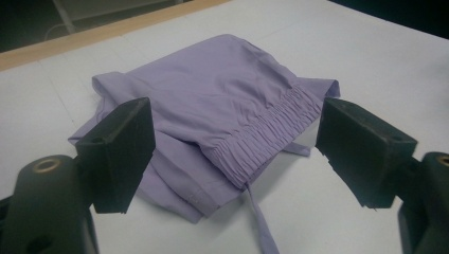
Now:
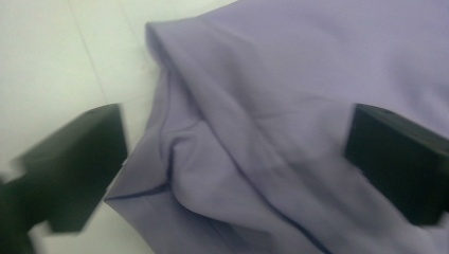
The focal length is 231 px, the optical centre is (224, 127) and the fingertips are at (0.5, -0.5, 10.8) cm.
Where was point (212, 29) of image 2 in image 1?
[128, 75]
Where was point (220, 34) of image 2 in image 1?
[130, 78]
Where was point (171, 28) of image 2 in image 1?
[105, 76]
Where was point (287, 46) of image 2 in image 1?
[165, 77]
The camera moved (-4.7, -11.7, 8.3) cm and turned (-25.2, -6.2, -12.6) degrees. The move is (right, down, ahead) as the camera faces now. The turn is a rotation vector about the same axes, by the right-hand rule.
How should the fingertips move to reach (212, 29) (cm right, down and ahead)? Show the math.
Same point in image 1: (128, 75)
Lens distortion: small
Without the rotation = (128, 75) rotated by (25.2, 6.2, 12.6) degrees = (165, -70)
Parallax in y = -70 - 29 = -99 px
Pixels from centre = -70 - 127 = -197 px
Depth = (focal length * move down - pixels from centre * move ahead) / parallax = (231 * (-11.7) - (-197) * 8.3) / (-99) = (-2702.7 - (-1635.1)) / (-99) = -1067.6 / (-99) = 10.8 cm
Right of the camera = (x - centre x) * depth / focal length = (212 - 224) * 10.8 / 231 = -0.6 cm
Down from the camera = (y - centre y) * depth / focal length = (29 - 127) * 10.8 / 231 = -4.6 cm
Offset = (right, down, depth) - fingertips = (-0.6, -4.6, 10.8) - (0.5, -0.5, 10.8) = (-1.1, -4.1, 0.0) cm
Would closing now pinch that exact spot? no
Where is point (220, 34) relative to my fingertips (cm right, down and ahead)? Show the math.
Same point in image 1: (130, 78)
Lens distortion: small
Without the rotation = (130, 78) rotated by (25.2, 6.2, 12.6) degrees = (167, -65)
Parallax in y = -65 - 34 = -99 px
Pixels from centre = -65 - 127 = -192 px
Depth = (focal length * move down - pixels from centre * move ahead) / parallax = (231 * (-11.7) - (-192) * 8.3) / (-99) = (-2702.7 - (-1593.6)) / (-99) = -1109.1 / (-99) = 11.2 cm
Right of the camera = (x - centre x) * depth / focal length = (220 - 224) * 11.2 / 231 = -0.2 cm
Down from the camera = (y - centre y) * depth / focal length = (34 - 127) * 11.2 / 231 = -4.5 cm
Offset = (right, down, depth) - fingertips = (-0.2, -4.5, 11.2) - (0.5, -0.5, 10.8) = (-0.7, -4.0, 0.4) cm
Would closing now pinch that exact spot? no
